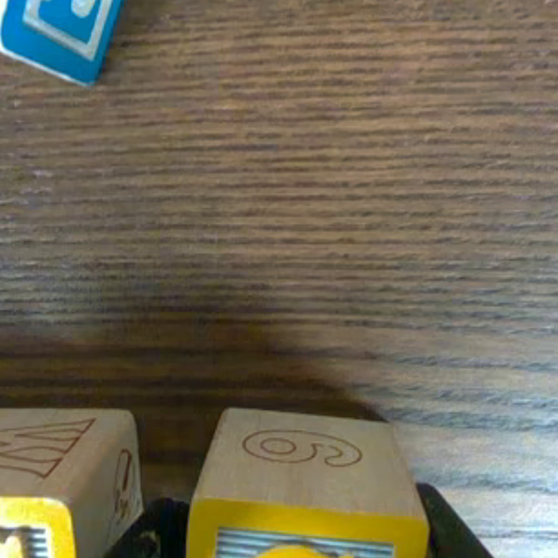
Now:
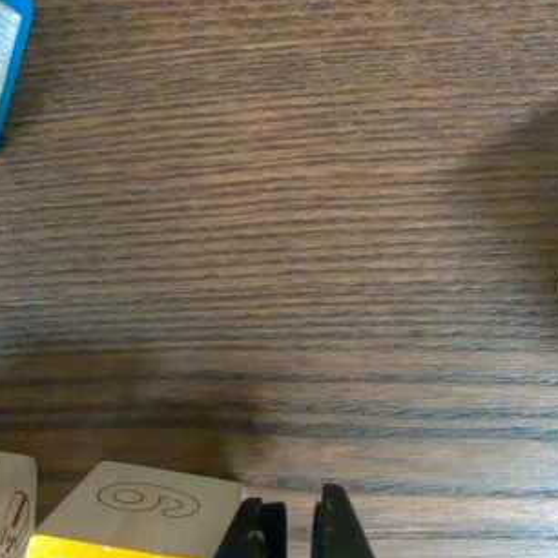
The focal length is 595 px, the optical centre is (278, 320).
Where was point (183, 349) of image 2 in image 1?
[307, 322]
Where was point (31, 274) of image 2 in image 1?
[133, 227]
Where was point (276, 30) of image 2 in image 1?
out of view
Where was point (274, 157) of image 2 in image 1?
[435, 102]
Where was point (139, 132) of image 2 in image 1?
[273, 61]
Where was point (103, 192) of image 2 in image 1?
[224, 133]
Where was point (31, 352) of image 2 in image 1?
[130, 318]
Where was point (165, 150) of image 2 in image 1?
[302, 86]
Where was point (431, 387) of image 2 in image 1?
out of view
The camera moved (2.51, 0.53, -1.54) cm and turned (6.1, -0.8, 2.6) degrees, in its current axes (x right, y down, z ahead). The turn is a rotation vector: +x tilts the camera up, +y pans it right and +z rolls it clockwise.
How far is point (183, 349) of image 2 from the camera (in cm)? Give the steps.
In image 1: (307, 322)
Lens distortion: small
Corrected for the turn = (307, 322) rotated by (-6.1, 0.8, -2.6) degrees = (317, 384)
Parallax in x = 317 - 183 = 134 px
Pixels from centre = 317 - 278 = 39 px
Depth = (focal length × move right - pixels from centre × move ahead) / parallax = (595 × 2.51 - 39 × (-1.54)) / 134 = (1493.45 - (-60.06)) / 134 = 1553.51 / 134 = 11.6 cm
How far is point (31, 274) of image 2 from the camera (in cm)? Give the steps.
In image 1: (133, 227)
Lens distortion: small
Corrected for the turn = (133, 227) rotated by (-6.1, 0.8, -2.6) degrees = (141, 298)
Parallax in x = 141 - 31 = 110 px
Pixels from centre = 141 - 278 = -137 px
Depth = (focal length × move right - pixels from centre × move ahead) / parallax = (595 × 2.51 - (-137) × (-1.54)) / 110 = (1493.45 - 210.98) / 110 = 1282.47 / 110 = 11.7 cm
